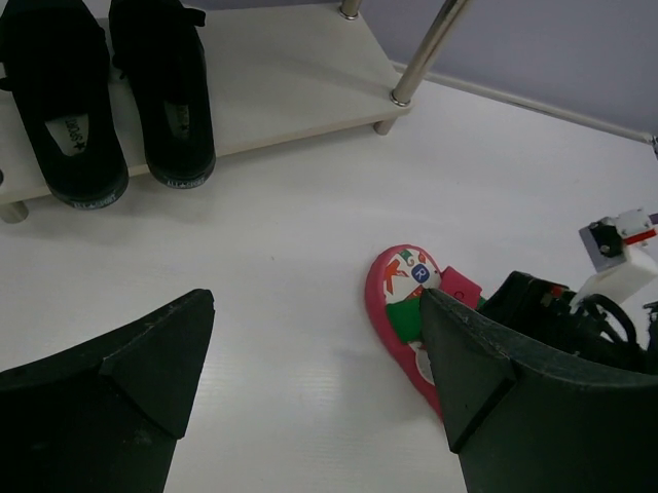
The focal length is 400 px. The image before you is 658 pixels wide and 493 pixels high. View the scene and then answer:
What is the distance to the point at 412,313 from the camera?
430 millimetres

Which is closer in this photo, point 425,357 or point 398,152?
point 425,357

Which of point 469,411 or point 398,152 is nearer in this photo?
point 469,411

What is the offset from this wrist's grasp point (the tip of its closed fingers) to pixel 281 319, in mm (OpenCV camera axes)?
(-49, 58, 289)

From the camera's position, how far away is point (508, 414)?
0.259 feet

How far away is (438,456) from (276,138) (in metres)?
0.392

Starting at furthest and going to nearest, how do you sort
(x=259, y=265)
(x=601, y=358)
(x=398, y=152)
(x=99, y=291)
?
(x=398, y=152)
(x=259, y=265)
(x=99, y=291)
(x=601, y=358)

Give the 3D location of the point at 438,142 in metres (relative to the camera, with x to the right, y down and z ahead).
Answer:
(0.164, -0.169, 0.616)

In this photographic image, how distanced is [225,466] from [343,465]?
4.52 inches

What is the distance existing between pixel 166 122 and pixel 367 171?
0.273 metres

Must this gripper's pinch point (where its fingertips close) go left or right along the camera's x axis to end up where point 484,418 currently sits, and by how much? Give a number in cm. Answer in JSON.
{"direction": "right", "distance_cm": 4.1}

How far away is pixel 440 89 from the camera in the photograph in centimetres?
66.7

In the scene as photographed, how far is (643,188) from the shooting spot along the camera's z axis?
0.717 m

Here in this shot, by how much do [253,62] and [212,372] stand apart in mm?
361

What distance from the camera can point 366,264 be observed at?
0.495 metres

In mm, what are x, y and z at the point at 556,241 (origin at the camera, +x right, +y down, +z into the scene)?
(339, -16, 603)

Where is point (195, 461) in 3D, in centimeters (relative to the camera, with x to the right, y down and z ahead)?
(-12.4, 19.2, 36.4)

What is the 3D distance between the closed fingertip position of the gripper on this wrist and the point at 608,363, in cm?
22.8

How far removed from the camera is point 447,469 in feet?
1.394

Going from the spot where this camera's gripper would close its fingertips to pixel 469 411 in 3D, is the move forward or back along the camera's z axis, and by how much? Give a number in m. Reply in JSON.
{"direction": "back", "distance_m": 0.048}

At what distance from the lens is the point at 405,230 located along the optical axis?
0.533 meters

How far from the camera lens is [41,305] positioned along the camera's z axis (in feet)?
1.242

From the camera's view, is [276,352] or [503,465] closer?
[503,465]

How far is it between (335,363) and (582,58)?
63.2cm

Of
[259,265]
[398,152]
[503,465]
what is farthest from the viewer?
[398,152]

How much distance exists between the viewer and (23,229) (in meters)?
0.401
